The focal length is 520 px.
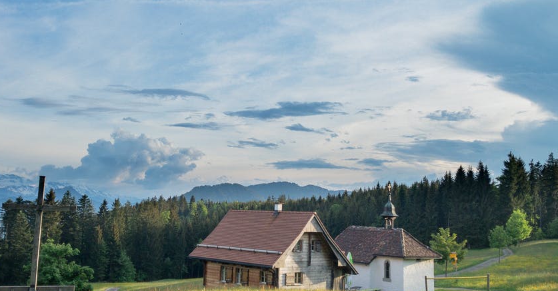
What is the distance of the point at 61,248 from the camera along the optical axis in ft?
153

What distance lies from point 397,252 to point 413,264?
189 centimetres

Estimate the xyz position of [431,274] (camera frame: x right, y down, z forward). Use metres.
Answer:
(15.15, 12.92, 52.63)

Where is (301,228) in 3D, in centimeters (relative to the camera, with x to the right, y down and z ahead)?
(172, 649, 4114)

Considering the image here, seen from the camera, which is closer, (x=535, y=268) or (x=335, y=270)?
(x=335, y=270)

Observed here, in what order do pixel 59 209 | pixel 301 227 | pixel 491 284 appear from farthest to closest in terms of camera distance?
pixel 491 284 → pixel 301 227 → pixel 59 209

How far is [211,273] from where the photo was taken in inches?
1746

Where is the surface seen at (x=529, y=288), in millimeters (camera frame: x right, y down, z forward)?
(22310, 12816, 47206)

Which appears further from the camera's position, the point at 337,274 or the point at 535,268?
the point at 535,268

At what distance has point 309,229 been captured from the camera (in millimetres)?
41772

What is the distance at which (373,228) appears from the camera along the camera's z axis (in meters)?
57.4

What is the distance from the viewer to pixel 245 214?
157ft

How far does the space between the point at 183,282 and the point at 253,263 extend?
114 ft

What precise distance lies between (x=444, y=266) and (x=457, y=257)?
10234 mm

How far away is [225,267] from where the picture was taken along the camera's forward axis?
43.4 metres

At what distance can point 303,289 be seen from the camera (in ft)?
133

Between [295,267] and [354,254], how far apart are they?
1473 cm

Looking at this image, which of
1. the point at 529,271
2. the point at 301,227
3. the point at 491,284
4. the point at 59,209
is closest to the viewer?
the point at 59,209

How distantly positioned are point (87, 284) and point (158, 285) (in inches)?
1004

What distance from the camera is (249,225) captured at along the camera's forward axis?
4562 cm

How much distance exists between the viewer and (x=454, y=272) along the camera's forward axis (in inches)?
2852

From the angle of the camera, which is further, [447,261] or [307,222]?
[447,261]

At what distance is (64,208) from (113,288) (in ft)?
205
